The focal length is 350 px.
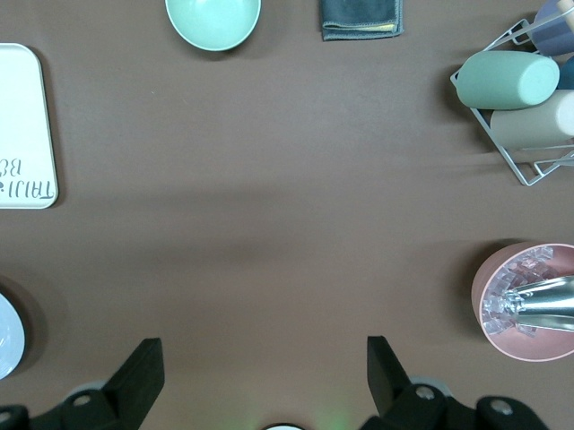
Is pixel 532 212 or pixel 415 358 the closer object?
pixel 532 212

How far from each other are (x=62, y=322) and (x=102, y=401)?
684mm

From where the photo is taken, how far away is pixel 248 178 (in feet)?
1.931

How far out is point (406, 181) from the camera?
22.92 inches

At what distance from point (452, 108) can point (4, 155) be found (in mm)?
755

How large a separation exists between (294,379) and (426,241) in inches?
14.16

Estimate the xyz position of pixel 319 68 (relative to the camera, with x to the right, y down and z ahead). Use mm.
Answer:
(48, -235, 549)

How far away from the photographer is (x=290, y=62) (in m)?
0.548

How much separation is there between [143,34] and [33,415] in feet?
2.514

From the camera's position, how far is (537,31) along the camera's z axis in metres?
0.466

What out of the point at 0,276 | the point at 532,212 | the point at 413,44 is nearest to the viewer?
the point at 413,44

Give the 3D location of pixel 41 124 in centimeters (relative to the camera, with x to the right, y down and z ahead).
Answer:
(-41.5, -15.4, 57.6)

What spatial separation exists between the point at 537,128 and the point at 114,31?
628mm

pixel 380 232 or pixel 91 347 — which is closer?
pixel 380 232

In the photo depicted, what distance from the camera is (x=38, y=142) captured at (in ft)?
1.911

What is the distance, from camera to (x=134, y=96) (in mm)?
565

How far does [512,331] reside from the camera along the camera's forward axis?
0.584 metres

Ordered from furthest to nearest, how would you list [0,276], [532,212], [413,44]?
[0,276] → [532,212] → [413,44]

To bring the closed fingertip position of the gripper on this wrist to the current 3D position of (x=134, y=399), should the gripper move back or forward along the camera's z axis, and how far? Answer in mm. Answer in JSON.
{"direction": "back", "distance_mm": 44}

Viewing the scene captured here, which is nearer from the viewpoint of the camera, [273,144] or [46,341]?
[273,144]

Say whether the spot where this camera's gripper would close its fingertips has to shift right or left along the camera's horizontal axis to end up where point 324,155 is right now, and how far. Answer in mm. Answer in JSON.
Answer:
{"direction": "right", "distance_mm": 69}

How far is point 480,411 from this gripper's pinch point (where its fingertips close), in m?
0.093

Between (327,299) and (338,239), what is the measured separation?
114mm

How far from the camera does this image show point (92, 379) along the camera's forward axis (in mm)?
679

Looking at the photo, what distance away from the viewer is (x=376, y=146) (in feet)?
1.876

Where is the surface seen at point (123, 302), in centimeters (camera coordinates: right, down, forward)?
(-30.9, 16.0, 64.3)

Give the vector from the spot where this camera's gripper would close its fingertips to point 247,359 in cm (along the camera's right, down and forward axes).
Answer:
(-7.0, 21.4, 49.6)
